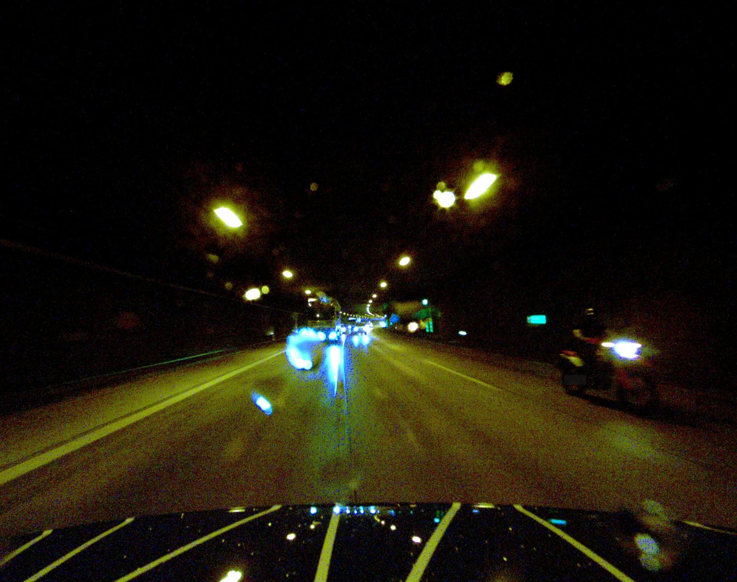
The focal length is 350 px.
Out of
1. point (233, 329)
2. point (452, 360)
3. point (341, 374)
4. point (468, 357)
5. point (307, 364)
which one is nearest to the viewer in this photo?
point (341, 374)

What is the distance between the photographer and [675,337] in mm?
9488

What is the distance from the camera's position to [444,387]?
9141 mm

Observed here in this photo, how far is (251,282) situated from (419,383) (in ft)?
57.2

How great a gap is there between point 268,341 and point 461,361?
22529 millimetres

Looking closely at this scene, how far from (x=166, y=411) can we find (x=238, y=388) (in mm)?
2657

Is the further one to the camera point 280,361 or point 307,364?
point 280,361

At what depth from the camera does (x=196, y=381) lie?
10.4 metres

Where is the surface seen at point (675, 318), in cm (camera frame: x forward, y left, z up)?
(957, -781, -75)

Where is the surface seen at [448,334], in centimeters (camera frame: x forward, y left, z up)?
(2915, -648, -363)

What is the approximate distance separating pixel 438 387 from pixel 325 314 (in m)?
23.2

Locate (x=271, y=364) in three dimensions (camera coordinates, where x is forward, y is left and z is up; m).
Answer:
(14.64, 4.26, -3.21)

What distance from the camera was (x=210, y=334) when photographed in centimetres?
1900

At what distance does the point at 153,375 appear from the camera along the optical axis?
11.2m

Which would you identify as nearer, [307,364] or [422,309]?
[307,364]

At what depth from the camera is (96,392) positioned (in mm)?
8349

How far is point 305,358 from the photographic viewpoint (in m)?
17.2

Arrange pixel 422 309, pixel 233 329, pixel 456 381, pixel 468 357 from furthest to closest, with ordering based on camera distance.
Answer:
1. pixel 422 309
2. pixel 233 329
3. pixel 468 357
4. pixel 456 381

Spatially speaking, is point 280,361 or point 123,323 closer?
point 123,323

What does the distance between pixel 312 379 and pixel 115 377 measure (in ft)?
21.4

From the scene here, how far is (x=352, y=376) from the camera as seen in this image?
10.9 metres

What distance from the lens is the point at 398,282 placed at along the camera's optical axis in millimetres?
30142

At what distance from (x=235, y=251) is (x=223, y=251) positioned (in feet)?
1.66
